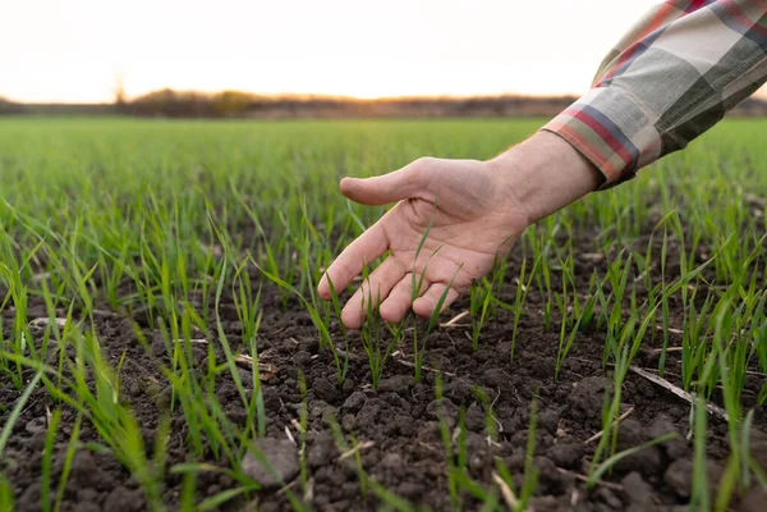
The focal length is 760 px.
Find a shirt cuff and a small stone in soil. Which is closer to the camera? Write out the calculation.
Shirt cuff: at (610, 133), depth ≈ 75.8 cm
Small stone in soil: at (275, 461), depth ≈ 52.5 cm
Depths: 52.5 < 75.8
Closer: small stone in soil
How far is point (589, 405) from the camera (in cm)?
58.2
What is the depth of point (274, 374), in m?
0.648
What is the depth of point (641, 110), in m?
0.759
